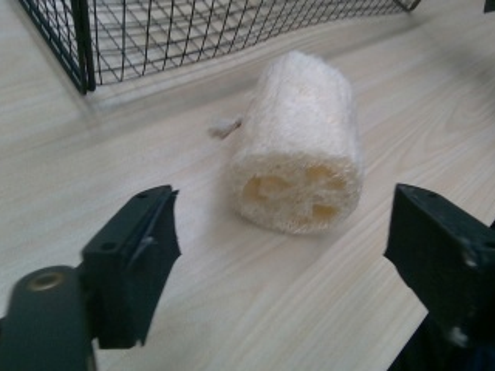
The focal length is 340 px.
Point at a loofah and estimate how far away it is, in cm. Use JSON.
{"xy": [300, 156], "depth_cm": 13.6}
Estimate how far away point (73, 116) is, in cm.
18.3
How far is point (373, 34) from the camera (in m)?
0.34
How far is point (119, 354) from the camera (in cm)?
13.5
